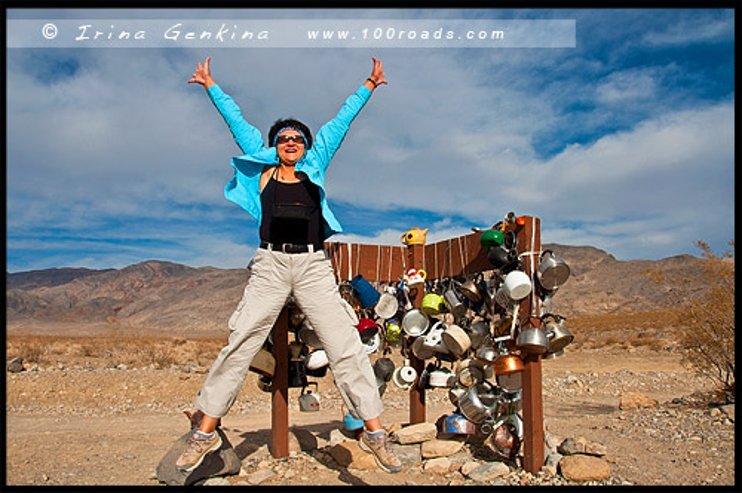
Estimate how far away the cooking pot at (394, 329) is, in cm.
569.9
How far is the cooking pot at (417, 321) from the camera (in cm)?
549.2
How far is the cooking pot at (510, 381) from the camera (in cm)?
475.0
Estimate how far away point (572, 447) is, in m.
4.664
